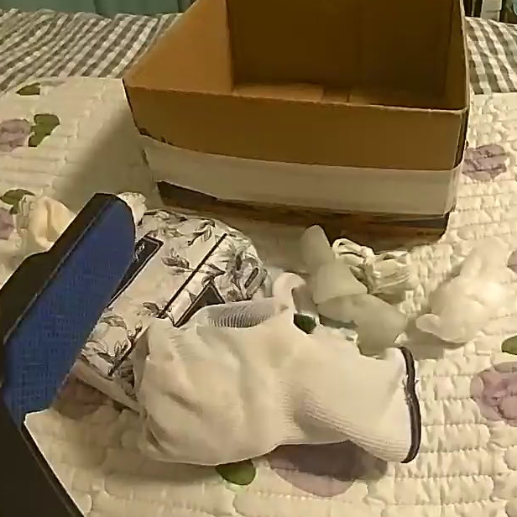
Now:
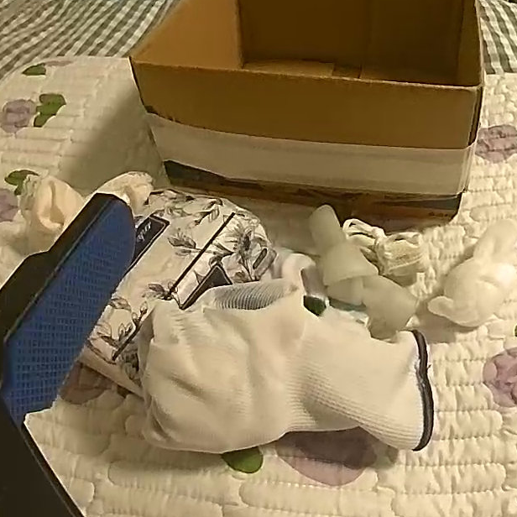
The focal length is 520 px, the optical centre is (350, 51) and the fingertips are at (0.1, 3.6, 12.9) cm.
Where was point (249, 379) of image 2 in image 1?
[241, 394]
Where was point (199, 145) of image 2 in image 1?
[191, 167]
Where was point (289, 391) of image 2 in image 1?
[280, 406]
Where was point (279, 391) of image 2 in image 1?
[271, 406]
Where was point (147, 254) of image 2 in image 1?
[141, 274]
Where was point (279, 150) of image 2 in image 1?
[270, 172]
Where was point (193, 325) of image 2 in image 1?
[187, 342]
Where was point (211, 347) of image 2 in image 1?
[205, 363]
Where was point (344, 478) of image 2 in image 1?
[335, 490]
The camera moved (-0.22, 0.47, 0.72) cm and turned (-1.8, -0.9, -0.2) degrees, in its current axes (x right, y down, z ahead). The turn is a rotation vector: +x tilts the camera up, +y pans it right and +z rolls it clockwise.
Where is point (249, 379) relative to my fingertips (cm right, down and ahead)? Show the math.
In image 1: (241, 394)
Lens distortion: too large to triangulate
Depth ≈ 16.1 cm
Right of the camera ≈ -3.7 cm
Down from the camera ≈ 12.1 cm
From the fingertips = (right, down, depth) - fingertips = (-3.7, 12.1, 16.1) - (0.1, 3.6, 12.9) = (-3.8, 8.5, 3.2) cm
Between the fingers? no
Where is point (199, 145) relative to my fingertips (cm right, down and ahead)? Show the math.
In image 1: (191, 167)
Lens distortion: small
With the camera's turn undone = (191, 167) rotated by (1.8, 0.9, 0.2) degrees = (201, 149)
Shift in y = 149 - 145 = 4 px, too small to triangulate
Depth ≈ 32.6 cm
Right of the camera ≈ -9.9 cm
Down from the camera ≈ 6.2 cm
From the fingertips = (right, down, depth) - fingertips = (-9.9, 6.2, 32.6) - (0.1, 3.6, 12.9) = (-10.0, 2.6, 19.7) cm
Between the fingers? no
